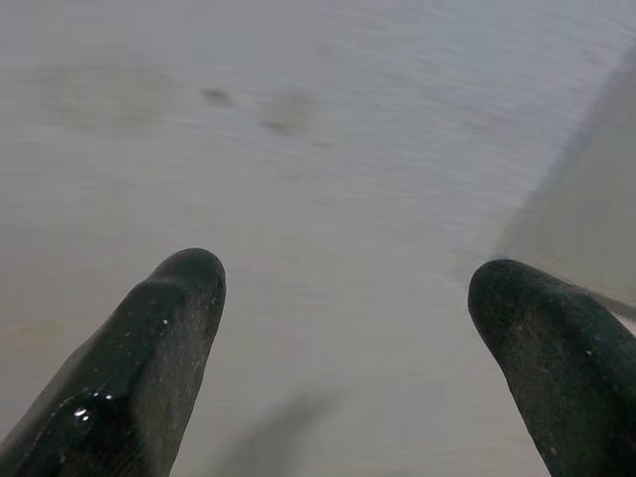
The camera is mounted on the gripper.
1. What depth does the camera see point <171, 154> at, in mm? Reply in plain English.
The range from the camera to point <171, 154> is 226 mm.
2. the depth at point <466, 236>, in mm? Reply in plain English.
Point <466, 236> is at a depth of 227 mm.
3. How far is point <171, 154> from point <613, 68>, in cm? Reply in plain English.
Straight-line distance, point <171, 154> to point <613, 68>: 22.4 cm.
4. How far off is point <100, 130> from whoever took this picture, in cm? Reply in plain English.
Point <100, 130> has a depth from the camera of 22.4 cm.
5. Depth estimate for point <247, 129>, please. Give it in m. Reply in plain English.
The distance from the camera to point <247, 129> is 0.215 m.
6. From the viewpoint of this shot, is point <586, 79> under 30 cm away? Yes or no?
Yes.
